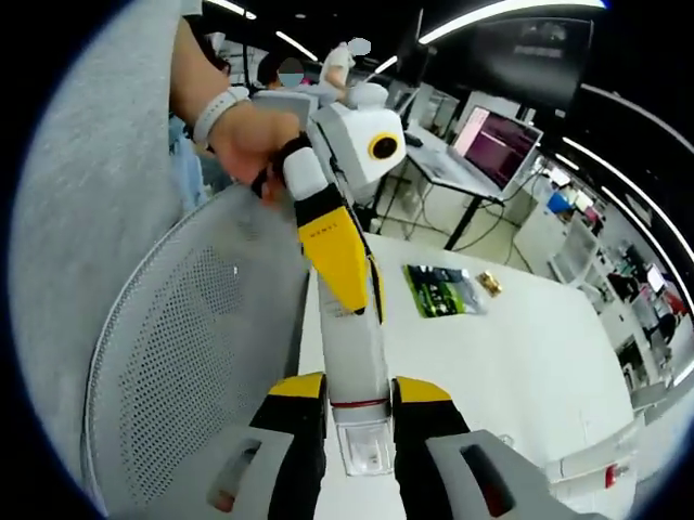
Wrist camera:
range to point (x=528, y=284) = 20.4 inches
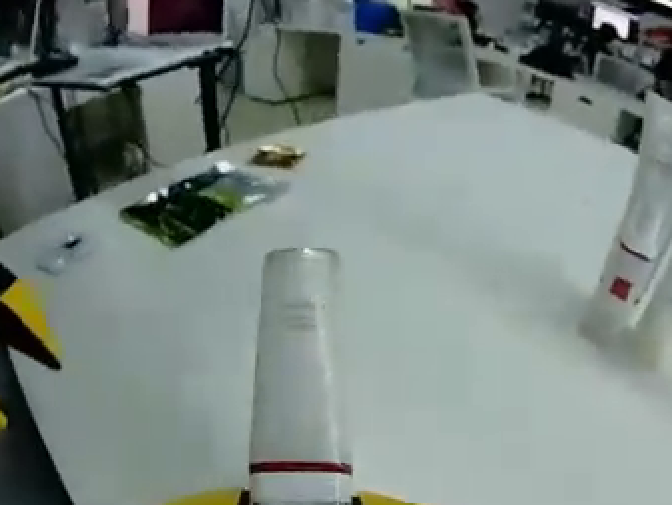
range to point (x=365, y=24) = 104.4 inches
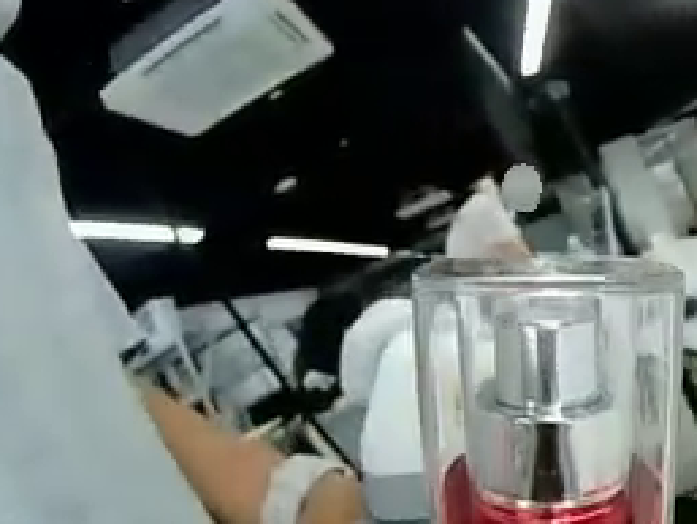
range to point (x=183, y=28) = 89.3 inches
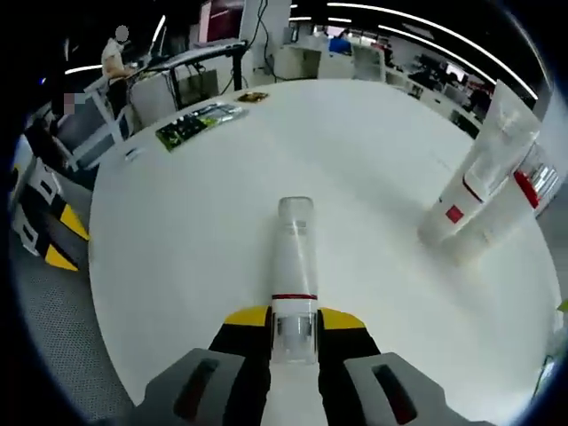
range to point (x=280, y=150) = 9.0 inches
